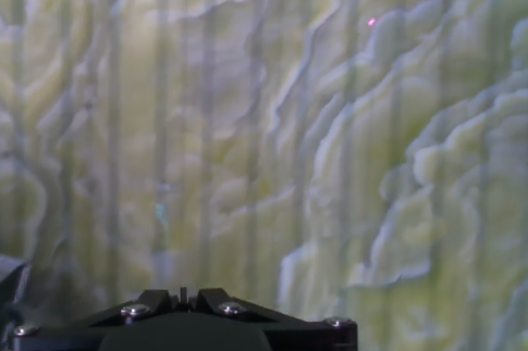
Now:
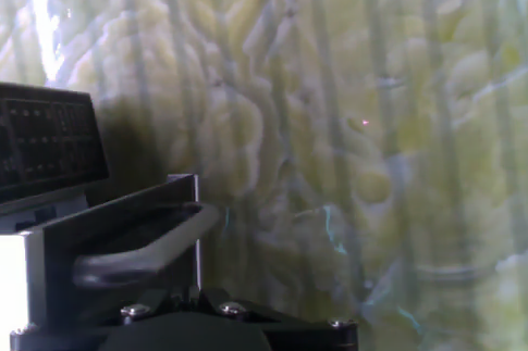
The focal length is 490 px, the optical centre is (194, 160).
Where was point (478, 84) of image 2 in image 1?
[236, 204]
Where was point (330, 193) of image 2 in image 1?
[99, 278]
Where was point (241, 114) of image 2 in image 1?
[25, 189]
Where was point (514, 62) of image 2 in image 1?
[265, 192]
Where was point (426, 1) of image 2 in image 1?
[206, 124]
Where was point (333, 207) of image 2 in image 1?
[100, 290]
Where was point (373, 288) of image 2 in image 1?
out of view
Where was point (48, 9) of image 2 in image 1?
out of view
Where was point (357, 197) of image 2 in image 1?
[122, 285]
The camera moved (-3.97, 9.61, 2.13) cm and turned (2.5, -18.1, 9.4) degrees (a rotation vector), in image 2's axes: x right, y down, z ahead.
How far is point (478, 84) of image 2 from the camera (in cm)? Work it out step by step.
Match in image 1: (236, 204)
Lens distortion: small
Without the rotation = (236, 204) rotated by (-2.5, 18.1, -9.4) degrees = (411, 209)
Disparity in y = 209 - 84 = 125 px
Pixels from centre = 209 - 160 = 49 px
Depth = (focal length * move down - pixels from centre * move ahead) / disparity = (490 * 9.61 - 49 * 2.13) / 125 = (4708.9 - 104.37) / 125 = 4604.53 / 125 = 36.8 cm
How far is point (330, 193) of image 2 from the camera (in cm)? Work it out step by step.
Match in image 1: (99, 278)
Lens distortion: small
Without the rotation = (99, 278) rotated by (-2.5, 18.1, -9.4) degrees = (277, 302)
Disparity in y = 302 - 193 = 109 px
Pixels from centre = 302 - 160 = 142 px
Depth = (focal length * move down - pixels from centre * move ahead) / disparity = (490 * 9.61 - 142 * 2.13) / 109 = (4708.9 - 302.46) / 109 = 4406.44 / 109 = 40.4 cm
